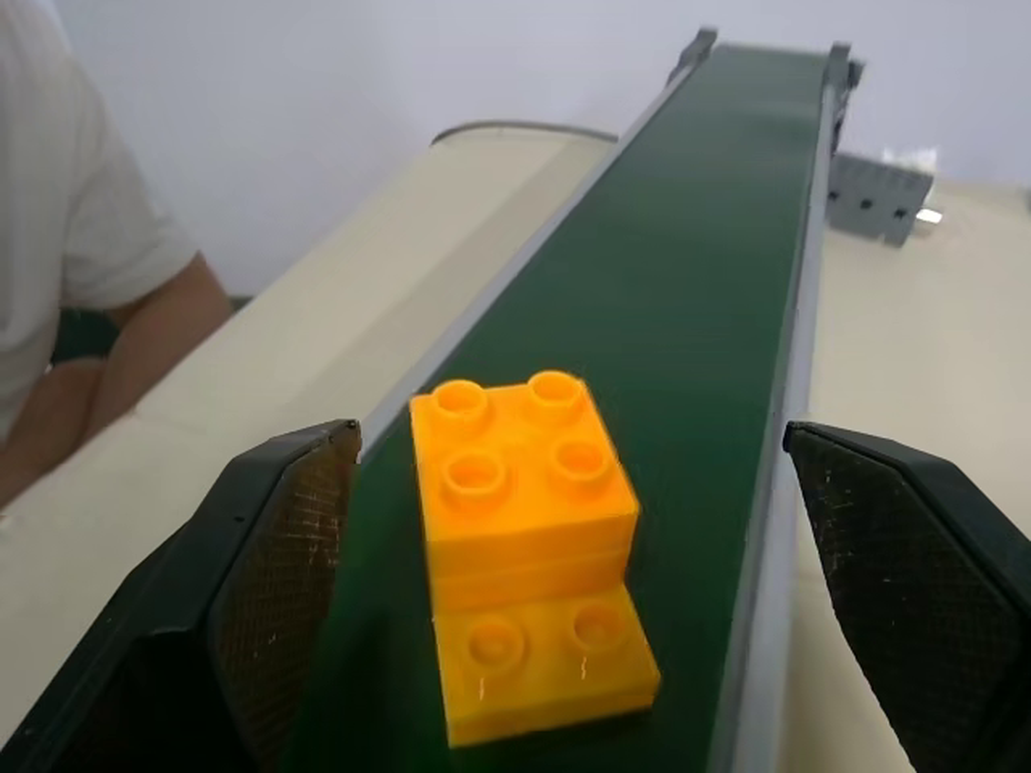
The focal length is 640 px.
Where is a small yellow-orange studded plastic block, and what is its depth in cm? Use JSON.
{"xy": [556, 661], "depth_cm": 9.1}
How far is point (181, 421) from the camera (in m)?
0.253
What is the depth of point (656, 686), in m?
0.092
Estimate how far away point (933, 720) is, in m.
0.066
